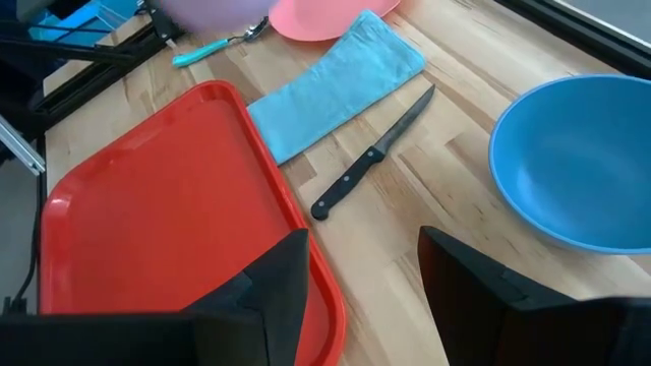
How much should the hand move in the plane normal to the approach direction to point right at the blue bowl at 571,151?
right 212mm and down 23mm
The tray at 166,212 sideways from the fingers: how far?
left 235mm
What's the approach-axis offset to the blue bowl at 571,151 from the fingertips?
approx. 200mm
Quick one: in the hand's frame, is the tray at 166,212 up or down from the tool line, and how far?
down 137mm
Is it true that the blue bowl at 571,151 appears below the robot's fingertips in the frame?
no
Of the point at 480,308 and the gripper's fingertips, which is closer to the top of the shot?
the gripper's fingertips
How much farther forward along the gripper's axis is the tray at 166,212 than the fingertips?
approx. 306mm
